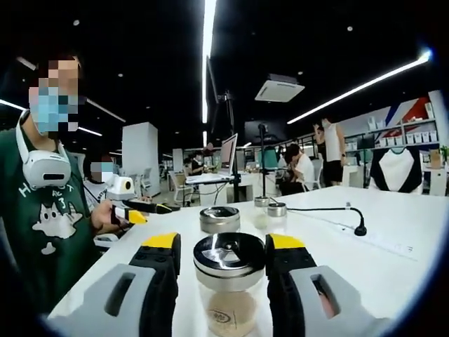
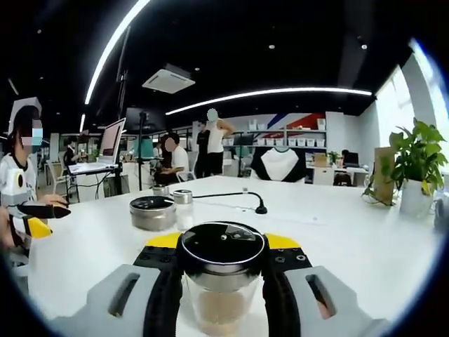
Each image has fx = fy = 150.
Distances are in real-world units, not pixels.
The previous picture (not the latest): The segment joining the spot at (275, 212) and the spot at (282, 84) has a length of 2941 millimeters.
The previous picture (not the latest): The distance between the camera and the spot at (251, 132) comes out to 2125 millimeters.
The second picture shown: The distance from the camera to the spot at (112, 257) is 172 millimeters.
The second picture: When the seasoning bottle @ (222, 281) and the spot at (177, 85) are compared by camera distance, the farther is the spot at (177, 85).
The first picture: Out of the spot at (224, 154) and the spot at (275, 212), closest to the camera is the spot at (275, 212).
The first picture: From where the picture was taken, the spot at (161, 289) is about 41 millimeters away.
